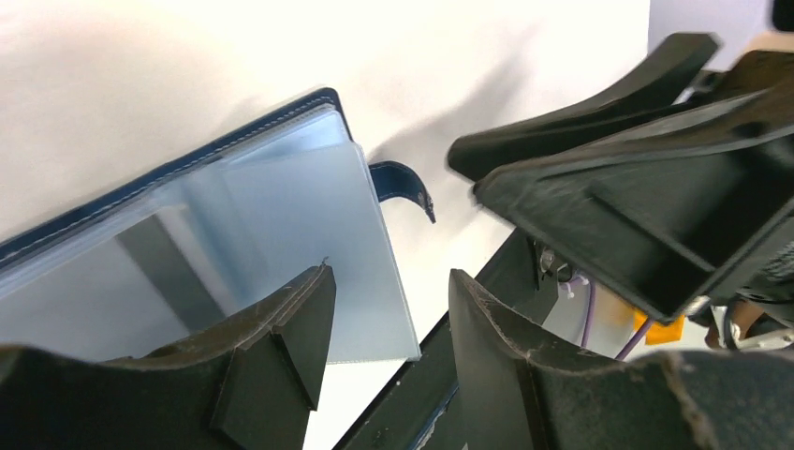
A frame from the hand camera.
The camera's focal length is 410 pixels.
From the fingertips, the distance to the dark navy bifold card holder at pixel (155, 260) comes to seventy-eight millimetres.
